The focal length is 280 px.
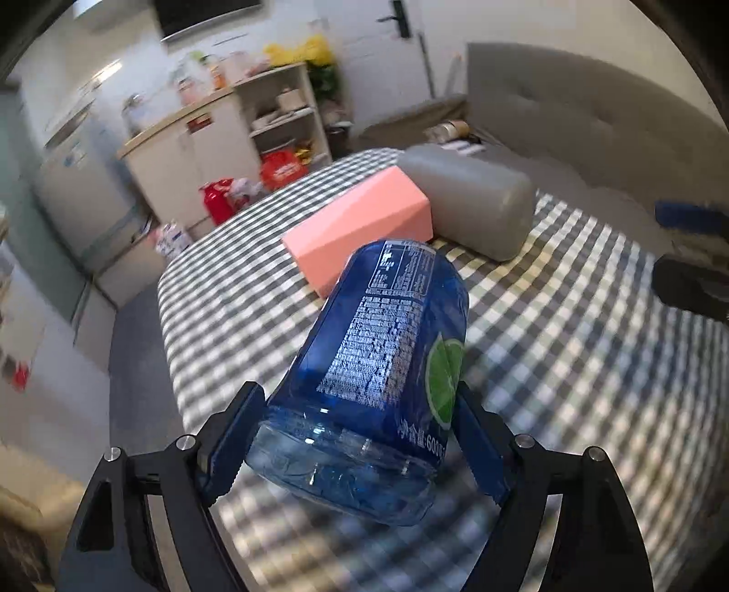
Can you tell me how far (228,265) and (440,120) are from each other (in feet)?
3.413

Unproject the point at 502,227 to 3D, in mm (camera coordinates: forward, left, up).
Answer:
(157, -96, 54)

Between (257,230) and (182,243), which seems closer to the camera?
(257,230)

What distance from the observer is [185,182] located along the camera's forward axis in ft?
4.232

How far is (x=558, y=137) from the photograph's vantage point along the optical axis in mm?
612

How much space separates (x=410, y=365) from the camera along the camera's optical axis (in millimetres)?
86

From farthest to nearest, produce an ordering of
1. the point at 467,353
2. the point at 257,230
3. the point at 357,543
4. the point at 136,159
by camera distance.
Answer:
1. the point at 136,159
2. the point at 257,230
3. the point at 467,353
4. the point at 357,543

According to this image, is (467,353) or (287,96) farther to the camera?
(287,96)

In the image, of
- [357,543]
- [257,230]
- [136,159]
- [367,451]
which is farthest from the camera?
[136,159]

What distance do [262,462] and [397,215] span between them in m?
0.158

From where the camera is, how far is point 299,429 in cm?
7.6

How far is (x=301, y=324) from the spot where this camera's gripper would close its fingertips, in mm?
78

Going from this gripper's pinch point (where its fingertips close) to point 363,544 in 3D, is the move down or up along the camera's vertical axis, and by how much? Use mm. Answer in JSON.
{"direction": "down", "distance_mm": 74}

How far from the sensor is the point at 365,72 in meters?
1.304

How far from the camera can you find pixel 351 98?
161.0 cm

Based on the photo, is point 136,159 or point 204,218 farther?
point 204,218

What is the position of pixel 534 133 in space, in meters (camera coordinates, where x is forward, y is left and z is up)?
(0.681, -0.632, 0.626)

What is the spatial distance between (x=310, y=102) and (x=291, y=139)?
0.301m

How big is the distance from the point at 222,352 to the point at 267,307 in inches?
1.96

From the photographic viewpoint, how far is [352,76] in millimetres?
1417

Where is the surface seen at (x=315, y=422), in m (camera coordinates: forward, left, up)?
(0.074, 0.011, -0.031)

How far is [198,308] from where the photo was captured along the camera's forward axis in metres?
0.235

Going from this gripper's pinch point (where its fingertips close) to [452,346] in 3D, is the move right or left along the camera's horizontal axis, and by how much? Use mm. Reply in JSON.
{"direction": "right", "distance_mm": 38}

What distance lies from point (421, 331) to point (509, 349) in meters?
0.087

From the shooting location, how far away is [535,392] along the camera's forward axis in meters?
0.125

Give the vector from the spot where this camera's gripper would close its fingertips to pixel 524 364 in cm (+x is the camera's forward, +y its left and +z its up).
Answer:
(0.7, -9.8, 0.4)

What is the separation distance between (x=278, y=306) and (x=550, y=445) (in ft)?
0.671
